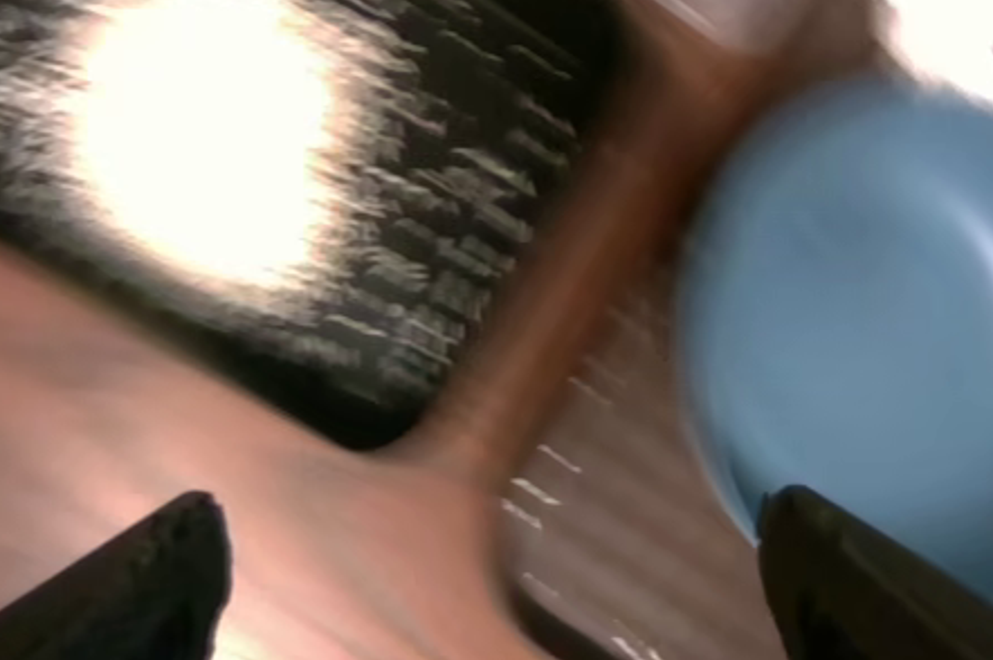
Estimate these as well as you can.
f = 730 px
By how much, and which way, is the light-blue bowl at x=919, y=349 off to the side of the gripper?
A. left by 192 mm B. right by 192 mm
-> B
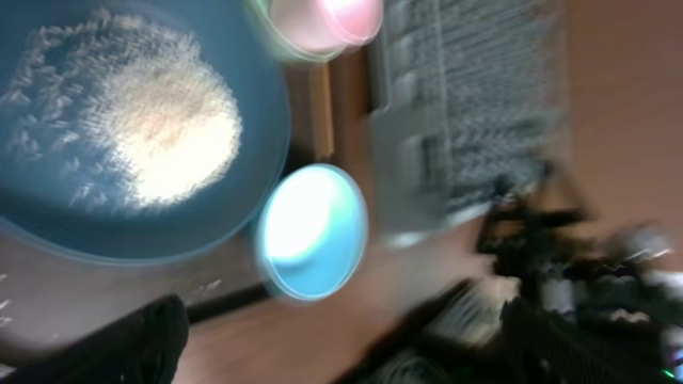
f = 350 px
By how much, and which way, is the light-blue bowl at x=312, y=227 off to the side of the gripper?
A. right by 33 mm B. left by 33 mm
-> B
